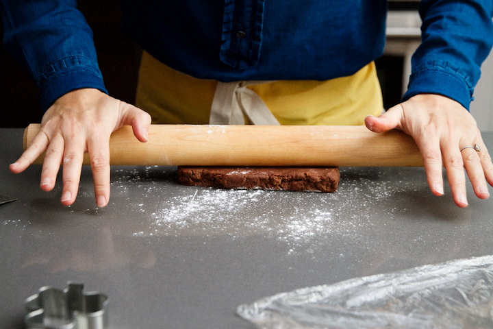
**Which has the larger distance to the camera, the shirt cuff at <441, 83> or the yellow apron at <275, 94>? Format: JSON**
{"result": "yellow apron"}

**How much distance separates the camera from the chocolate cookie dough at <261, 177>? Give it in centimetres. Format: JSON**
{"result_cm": 67.8}

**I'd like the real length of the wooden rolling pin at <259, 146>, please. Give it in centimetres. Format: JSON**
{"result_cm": 47.6}

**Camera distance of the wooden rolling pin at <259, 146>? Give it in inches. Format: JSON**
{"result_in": 27.4}

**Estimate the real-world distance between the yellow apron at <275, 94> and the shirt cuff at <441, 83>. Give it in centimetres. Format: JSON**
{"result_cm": 22.8}

